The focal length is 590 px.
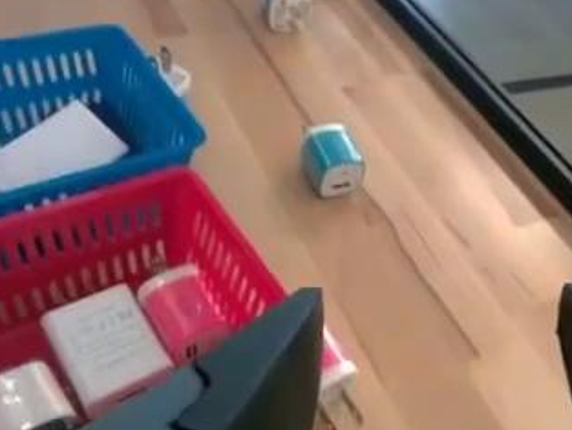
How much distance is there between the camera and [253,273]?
25.9cm

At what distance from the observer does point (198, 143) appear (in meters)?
0.303

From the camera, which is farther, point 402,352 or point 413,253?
point 413,253

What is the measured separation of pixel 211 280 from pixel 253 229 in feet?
0.202

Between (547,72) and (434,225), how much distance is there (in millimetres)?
2088

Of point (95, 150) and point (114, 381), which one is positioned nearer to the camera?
point (114, 381)

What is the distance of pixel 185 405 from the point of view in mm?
67

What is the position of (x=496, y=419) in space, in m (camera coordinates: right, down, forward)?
(0.102, 0.100, 0.277)

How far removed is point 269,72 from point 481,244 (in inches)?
8.04

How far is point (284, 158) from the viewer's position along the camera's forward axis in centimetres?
38.9

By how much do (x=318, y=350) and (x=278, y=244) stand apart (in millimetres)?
239

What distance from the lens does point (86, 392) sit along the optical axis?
0.243 meters

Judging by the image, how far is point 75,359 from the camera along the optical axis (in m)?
0.254

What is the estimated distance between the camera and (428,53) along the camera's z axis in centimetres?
49.9

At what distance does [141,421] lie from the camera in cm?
6.5

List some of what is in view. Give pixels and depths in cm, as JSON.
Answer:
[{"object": "teal block", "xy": [333, 161], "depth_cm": 35.0}]

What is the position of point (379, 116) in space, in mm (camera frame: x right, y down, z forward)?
(69, -72, 432)

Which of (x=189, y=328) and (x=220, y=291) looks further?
(x=220, y=291)
